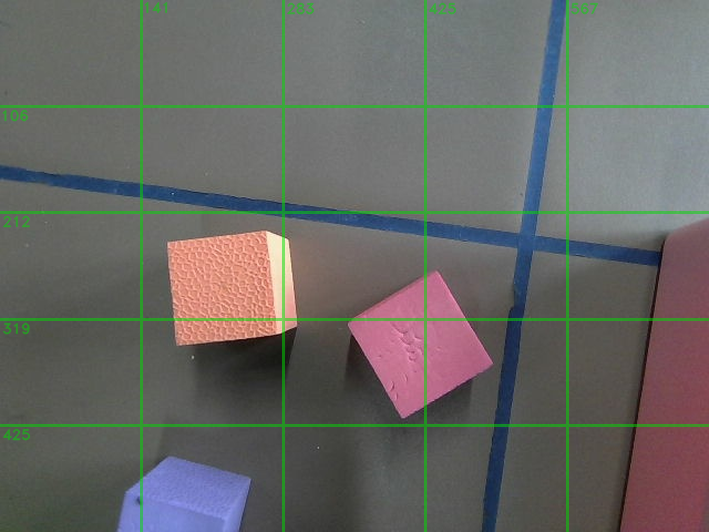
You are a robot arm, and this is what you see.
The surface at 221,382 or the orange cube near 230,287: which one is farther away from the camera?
The surface at 221,382.

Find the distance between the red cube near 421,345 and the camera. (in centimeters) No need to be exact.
29 cm.

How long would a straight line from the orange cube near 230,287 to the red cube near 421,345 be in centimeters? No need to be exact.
11 cm.

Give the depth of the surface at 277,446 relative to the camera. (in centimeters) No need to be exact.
35 cm.

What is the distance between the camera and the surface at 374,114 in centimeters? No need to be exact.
35 cm.

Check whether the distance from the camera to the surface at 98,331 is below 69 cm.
Yep.

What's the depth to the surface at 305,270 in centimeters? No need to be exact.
35 cm.

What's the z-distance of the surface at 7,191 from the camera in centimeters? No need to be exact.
37 cm.

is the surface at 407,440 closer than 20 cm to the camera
Nope.

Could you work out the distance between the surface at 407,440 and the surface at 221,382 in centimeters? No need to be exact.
13 cm.

